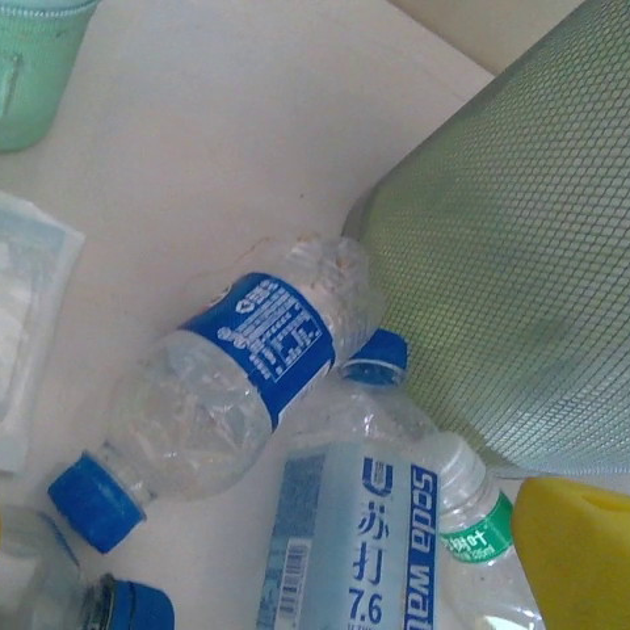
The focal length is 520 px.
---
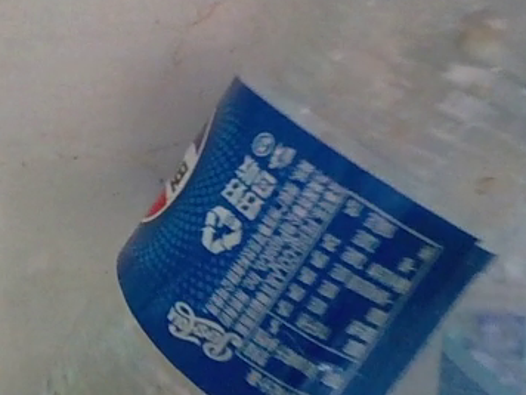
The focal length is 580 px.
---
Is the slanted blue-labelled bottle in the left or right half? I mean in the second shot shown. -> Right
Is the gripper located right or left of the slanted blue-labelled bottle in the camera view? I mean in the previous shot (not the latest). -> Right
